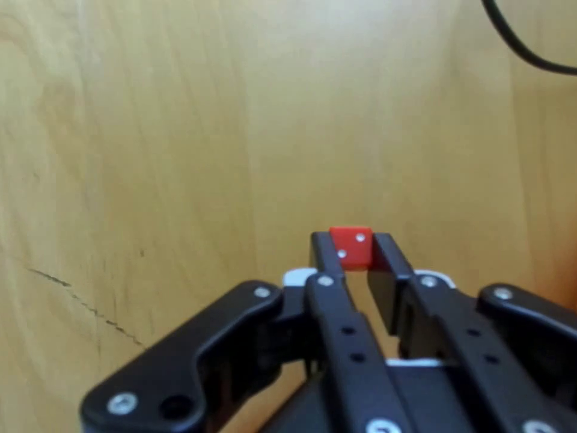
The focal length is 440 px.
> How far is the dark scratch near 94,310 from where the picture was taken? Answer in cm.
20.4 centimeters
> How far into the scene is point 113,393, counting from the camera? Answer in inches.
3.2 inches
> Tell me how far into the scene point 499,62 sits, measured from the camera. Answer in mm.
207 millimeters
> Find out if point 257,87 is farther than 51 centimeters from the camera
no
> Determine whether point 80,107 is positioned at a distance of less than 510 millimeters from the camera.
yes
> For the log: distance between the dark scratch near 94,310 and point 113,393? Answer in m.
0.136 meters
